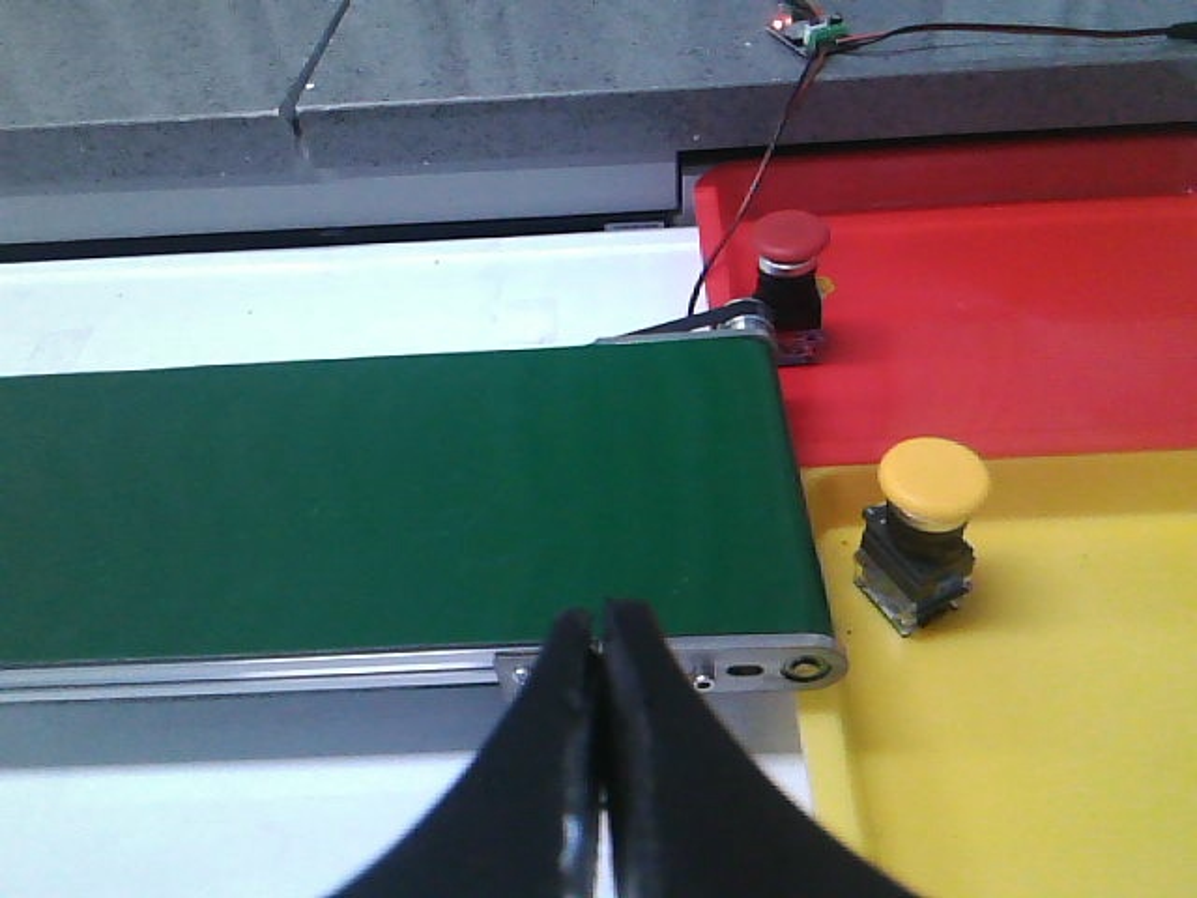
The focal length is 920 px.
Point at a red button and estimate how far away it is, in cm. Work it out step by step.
Location: (792, 234)
Edges: (752, 236), (829, 236)
Apparent size = 829 - 752 = 77 px
Physical size ≈ 3.6 cm
Distance = focal length * physical size / apparent size = 920 * 3.6 / 77 = 43.0 cm
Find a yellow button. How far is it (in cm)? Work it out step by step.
Location: (928, 476)
Edges: (899, 444), (970, 514)
Apparent size = sqrt((970 - 899)^2 + (514 - 444)^2) = 100 px
Physical size ≈ 3.5 cm
Distance = focal length * physical size / apparent size = 920 * 3.5 / 100 = 32.2 cm
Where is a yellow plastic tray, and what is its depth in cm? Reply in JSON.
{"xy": [1007, 749], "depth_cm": 33.2}
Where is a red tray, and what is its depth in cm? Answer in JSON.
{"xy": [1012, 317], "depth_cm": 50.0}
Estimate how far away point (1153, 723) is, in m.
0.334
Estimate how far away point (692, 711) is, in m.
0.086
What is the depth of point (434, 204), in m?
0.587
